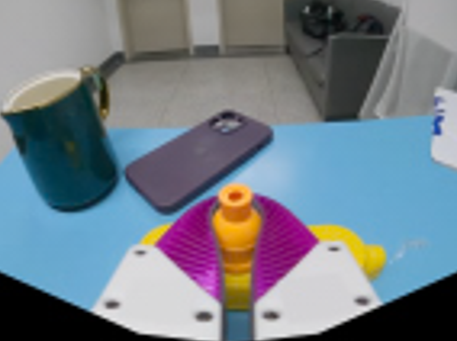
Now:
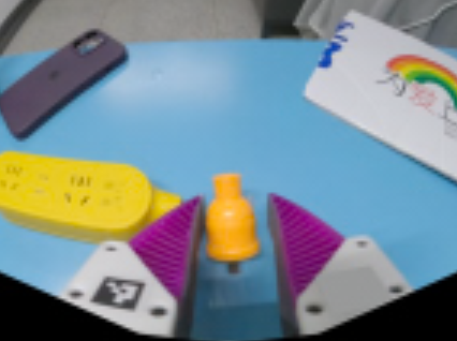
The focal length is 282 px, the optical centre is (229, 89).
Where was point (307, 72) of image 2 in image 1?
[426, 141]
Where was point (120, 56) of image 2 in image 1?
[267, 136]
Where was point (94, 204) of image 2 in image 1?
hidden
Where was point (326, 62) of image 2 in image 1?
[438, 131]
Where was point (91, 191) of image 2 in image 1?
hidden
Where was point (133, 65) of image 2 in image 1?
[278, 145]
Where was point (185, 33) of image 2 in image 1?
hidden
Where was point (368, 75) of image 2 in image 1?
out of view
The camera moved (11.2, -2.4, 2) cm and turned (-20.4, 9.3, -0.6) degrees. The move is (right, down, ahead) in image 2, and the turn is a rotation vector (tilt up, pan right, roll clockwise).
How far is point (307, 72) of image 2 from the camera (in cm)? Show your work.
In image 1: (426, 141)
Lens distortion: too large to triangulate
Estimated depth ≈ 31.1 cm
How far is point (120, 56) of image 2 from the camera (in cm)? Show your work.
In image 1: (267, 136)
Lens distortion: too large to triangulate
Estimated depth ≈ 29.6 cm
